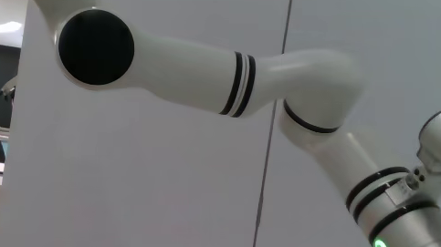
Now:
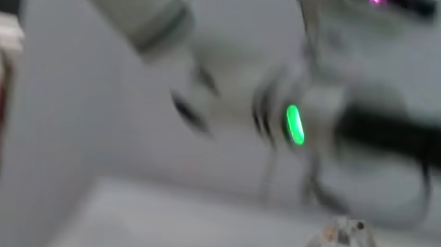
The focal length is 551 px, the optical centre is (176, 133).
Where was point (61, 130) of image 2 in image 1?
out of view
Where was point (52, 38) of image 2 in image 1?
[37, 174]
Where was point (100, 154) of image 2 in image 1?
out of view
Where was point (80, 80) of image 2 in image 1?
[64, 211]
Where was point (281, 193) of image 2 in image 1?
out of view
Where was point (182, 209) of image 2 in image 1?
out of view
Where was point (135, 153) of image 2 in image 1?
out of view
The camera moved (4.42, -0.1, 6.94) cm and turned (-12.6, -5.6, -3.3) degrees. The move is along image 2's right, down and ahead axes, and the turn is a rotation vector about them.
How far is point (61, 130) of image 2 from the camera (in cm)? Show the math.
In image 1: out of view, so can't triangulate
Depth by eye ~ 74.7 cm
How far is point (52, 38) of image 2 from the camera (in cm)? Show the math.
In image 1: (37, 174)
Lens distortion: small
With the camera's turn undone = (37, 174) rotated by (12.6, 5.6, 3.3) degrees = (94, 46)
Disparity in x = 94 - 52 = 42 px
Pixels from centre = 94 - 176 = -82 px
Depth = (focal length * move right - pixels from centre * move ahead) / disparity = (551 * 4.42 - (-82) * 6.94) / 42 = (2435.42 - (-569.08)) / 42 = 3004.5 / 42 = 71.5 cm
